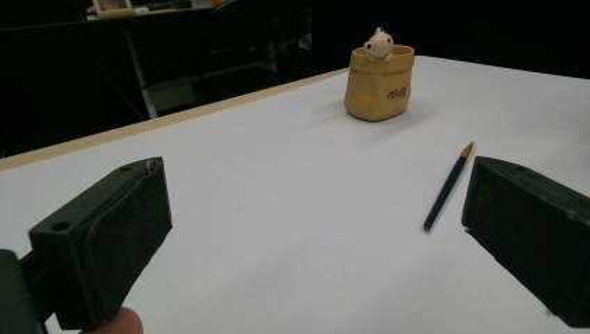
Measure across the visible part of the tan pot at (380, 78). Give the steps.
Physical span ≈ 7.5 cm
Opposite edges: (348, 78), (409, 86)
Span in the image = √((409 - 348)² + (86 - 78)²) = 62 px
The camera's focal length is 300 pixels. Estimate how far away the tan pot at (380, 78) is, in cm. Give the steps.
Distance from the camera = focal length × physical span / span in the image = 300 × 7.5 / 62 = 36.3 cm
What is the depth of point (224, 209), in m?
0.253
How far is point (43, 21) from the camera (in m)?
1.295
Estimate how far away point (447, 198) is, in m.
0.245
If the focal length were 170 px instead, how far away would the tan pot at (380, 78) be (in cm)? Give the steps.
Distance from the camera = focal length × physical span / span in the image = 170 × 7.5 / 62 = 20.6 cm
